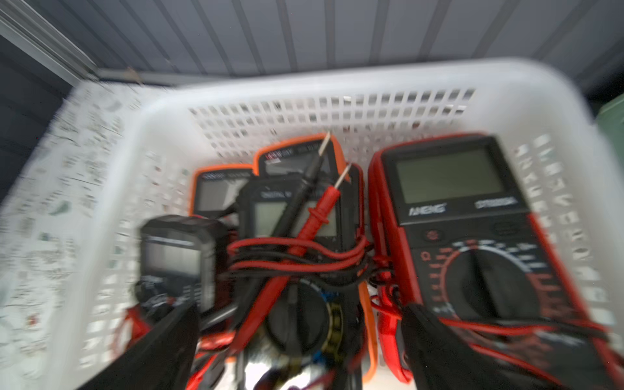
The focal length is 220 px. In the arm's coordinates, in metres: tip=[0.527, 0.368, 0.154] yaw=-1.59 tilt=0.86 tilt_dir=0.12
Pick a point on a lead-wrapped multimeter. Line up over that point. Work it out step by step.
Lead-wrapped multimeter: pixel (296, 324)
Going straight down, the gripper lands at: (317, 307)
Offset right in the picture ≈ -0.014 m
Offset up in the picture ≈ -0.009 m
Picture right, in the arm's axes = (cos(yaw), sin(yaw)) = (cos(-1.59), sin(-1.59)) = (-0.019, -1.000)
Picture up, in the arm's axes = (-sin(yaw), cos(yaw)) = (1.000, -0.019)
Move = offset right · picture right + offset up · picture up = -0.014 · (-0.019, -1.000) + (-0.009) · (1.000, -0.019) = (-0.009, 0.014) m
Goal = tip + move = (0.527, 0.368) + (-0.009, 0.014) = (0.518, 0.382) m
Distance to move = √((-0.009)² + 0.014²) = 0.017 m
Lined up already (within 0.02 m)? 0.017 < 0.02, so yes
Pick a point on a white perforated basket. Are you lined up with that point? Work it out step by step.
White perforated basket: pixel (337, 78)
Going straight down, the gripper lands at: (317, 307)
Offset right in the picture ≈ 0.022 m
Offset up in the picture ≈ 0.164 m
Picture right, in the arm's axes = (cos(yaw), sin(yaw)) = (cos(-1.59), sin(-1.59)) = (-0.019, -1.000)
Picture up, in the arm's axes = (-sin(yaw), cos(yaw)) = (1.000, -0.019)
Move = offset right · picture right + offset up · picture up = 0.022 · (-0.019, -1.000) + 0.164 · (1.000, -0.019) = (0.164, -0.025) m
Goal = tip + move = (0.527, 0.368) + (0.164, -0.025) = (0.691, 0.343) m
Distance to move = √(0.164² + (-0.025)²) = 0.166 m
Lined up (within 0.02 m)? 0.166 ≥ 0.02, so no
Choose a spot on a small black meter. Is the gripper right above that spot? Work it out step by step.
Small black meter: pixel (179, 256)
Going straight down, the gripper lands at: (317, 307)
Offset right in the picture ≈ -0.093 m
Offset up in the picture ≈ 0.029 m
Picture right, in the arm's axes = (cos(yaw), sin(yaw)) = (cos(-1.59), sin(-1.59)) = (-0.019, -1.000)
Picture up, in the arm's axes = (-sin(yaw), cos(yaw)) = (1.000, -0.019)
Move = offset right · picture right + offset up · picture up = -0.093 · (-0.019, -1.000) + 0.029 · (1.000, -0.019) = (0.031, 0.092) m
Goal = tip + move = (0.527, 0.368) + (0.031, 0.092) = (0.558, 0.460) m
Distance to move = √(0.031² + 0.092²) = 0.097 m
Lined up (within 0.02 m)? 0.097 ≥ 0.02, so no
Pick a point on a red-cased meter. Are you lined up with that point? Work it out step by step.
Red-cased meter: pixel (466, 236)
Going straight down, the gripper lands at: (317, 307)
Offset right in the picture ≈ 0.091 m
Offset up in the picture ≈ 0.039 m
Picture right, in the arm's axes = (cos(yaw), sin(yaw)) = (cos(-1.59), sin(-1.59)) = (-0.019, -1.000)
Picture up, in the arm's axes = (-sin(yaw), cos(yaw)) = (1.000, -0.019)
Move = offset right · picture right + offset up · picture up = 0.091 · (-0.019, -1.000) + 0.039 · (1.000, -0.019) = (0.037, -0.092) m
Goal = tip + move = (0.527, 0.368) + (0.037, -0.092) = (0.564, 0.276) m
Distance to move = √(0.037² + (-0.092)²) = 0.099 m
Lined up (within 0.02 m)? 0.099 ≥ 0.02, so no
